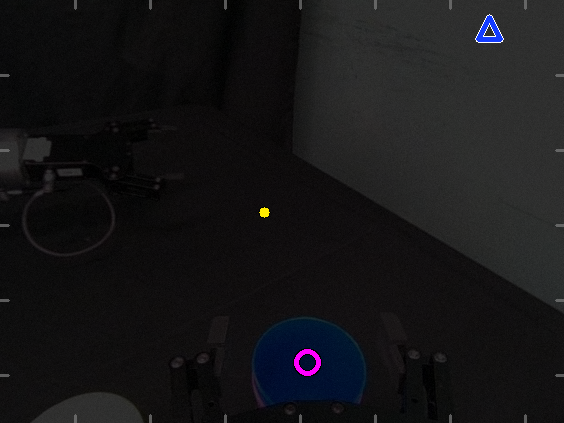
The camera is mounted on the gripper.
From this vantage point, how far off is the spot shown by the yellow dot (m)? 0.488
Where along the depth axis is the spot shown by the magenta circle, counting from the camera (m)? 0.248
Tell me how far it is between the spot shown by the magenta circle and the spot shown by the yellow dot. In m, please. 0.265
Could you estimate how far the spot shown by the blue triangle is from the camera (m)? 0.572
